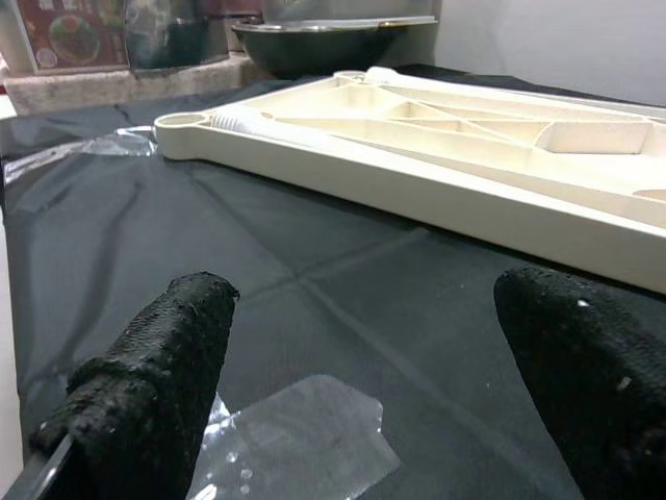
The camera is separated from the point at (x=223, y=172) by 41 centimetres.
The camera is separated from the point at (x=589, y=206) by 29 centimetres.
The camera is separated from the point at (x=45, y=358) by 20 centimetres.
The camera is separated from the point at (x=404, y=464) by 16 centimetres.
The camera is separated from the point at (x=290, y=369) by 20 centimetres.
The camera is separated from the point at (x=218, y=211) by 34 centimetres.
